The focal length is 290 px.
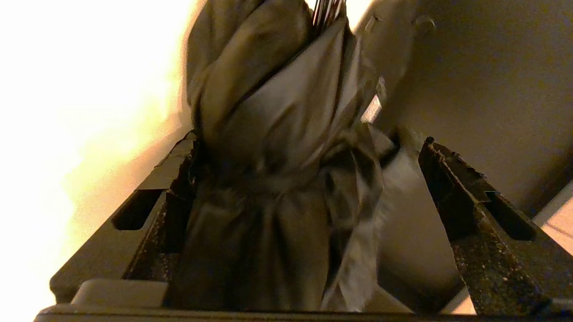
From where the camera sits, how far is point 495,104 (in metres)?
0.297

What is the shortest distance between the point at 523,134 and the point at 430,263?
0.744 feet

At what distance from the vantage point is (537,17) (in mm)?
260

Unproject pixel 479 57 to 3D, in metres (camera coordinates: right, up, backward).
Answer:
(0.193, 0.105, -0.287)

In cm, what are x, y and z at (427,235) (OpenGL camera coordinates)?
(20.2, -10.7, -41.5)

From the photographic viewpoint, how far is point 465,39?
285 mm

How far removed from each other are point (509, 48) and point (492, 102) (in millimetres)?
52

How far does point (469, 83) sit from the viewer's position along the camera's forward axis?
0.299m

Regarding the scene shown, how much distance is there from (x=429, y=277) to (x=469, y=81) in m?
0.297

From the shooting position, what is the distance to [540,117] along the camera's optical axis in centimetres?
28.5

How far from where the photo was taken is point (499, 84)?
28.9 cm

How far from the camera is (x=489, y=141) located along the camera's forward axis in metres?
0.311

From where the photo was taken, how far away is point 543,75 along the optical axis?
0.897 ft
